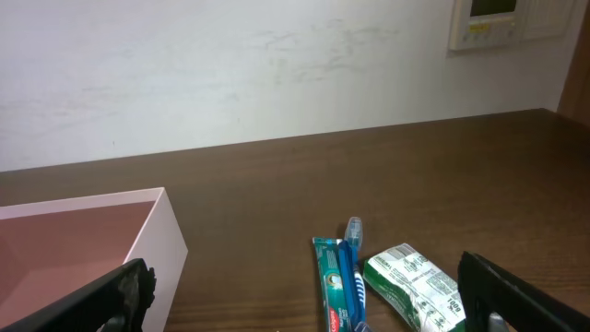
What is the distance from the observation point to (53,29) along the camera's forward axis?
0.51 m

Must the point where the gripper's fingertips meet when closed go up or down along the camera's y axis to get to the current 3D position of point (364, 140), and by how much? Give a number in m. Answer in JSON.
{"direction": "up", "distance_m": 0.082}

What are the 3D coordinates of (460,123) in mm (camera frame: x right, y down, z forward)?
(344, -86, 610)

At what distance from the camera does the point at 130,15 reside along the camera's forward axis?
1.659ft

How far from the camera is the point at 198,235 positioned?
38.2cm

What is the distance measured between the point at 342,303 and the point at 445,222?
0.595ft

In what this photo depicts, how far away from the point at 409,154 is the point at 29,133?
0.73 m

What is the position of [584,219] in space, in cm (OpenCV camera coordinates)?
(33.4, 6.2, 34.0)

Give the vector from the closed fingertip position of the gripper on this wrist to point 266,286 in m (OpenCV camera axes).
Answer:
(-0.026, 0.088, 0.208)

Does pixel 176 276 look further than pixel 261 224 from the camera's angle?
No

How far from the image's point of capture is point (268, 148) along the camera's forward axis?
0.59 metres

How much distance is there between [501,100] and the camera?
0.62m

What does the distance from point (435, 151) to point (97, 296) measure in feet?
1.75

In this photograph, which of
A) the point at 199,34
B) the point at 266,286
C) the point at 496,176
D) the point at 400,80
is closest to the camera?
the point at 266,286

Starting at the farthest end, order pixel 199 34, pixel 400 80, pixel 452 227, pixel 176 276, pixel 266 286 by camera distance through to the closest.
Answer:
pixel 400 80 → pixel 199 34 → pixel 452 227 → pixel 176 276 → pixel 266 286

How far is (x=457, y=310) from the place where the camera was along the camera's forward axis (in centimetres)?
22.6

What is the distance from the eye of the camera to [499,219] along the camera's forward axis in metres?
0.35

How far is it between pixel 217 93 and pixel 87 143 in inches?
11.59

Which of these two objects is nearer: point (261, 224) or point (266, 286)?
point (266, 286)

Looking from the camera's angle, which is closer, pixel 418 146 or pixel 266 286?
pixel 266 286

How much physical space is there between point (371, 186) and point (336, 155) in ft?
0.39

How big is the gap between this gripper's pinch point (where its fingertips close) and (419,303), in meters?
0.19

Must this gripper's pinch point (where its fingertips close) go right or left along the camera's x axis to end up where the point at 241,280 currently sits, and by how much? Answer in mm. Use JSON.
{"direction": "left", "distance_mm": 54}

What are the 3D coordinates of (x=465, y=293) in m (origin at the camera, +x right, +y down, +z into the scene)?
(0.052, 0.039, 0.090)

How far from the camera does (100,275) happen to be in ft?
1.10

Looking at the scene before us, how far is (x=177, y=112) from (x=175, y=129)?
0.118 feet

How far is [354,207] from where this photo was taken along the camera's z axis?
40.2 cm
